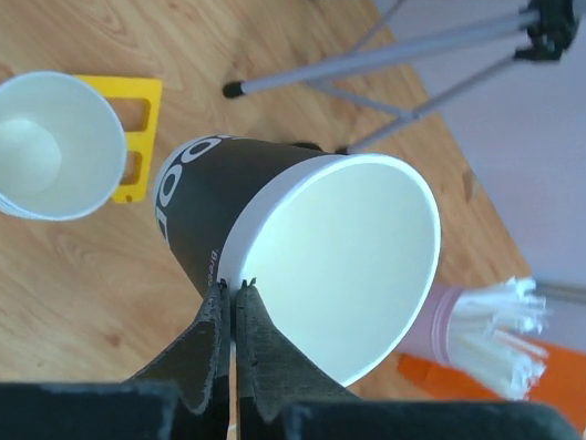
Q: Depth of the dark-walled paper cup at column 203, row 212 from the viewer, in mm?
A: 171 millimeters
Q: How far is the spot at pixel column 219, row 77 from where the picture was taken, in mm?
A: 555 millimeters
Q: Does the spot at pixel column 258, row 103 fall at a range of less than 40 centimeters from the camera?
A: no
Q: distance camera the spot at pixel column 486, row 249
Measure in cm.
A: 98.3 centimeters
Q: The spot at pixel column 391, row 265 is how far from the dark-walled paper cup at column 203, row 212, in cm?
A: 7.6 centimeters
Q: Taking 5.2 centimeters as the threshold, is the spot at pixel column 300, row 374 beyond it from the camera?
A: yes
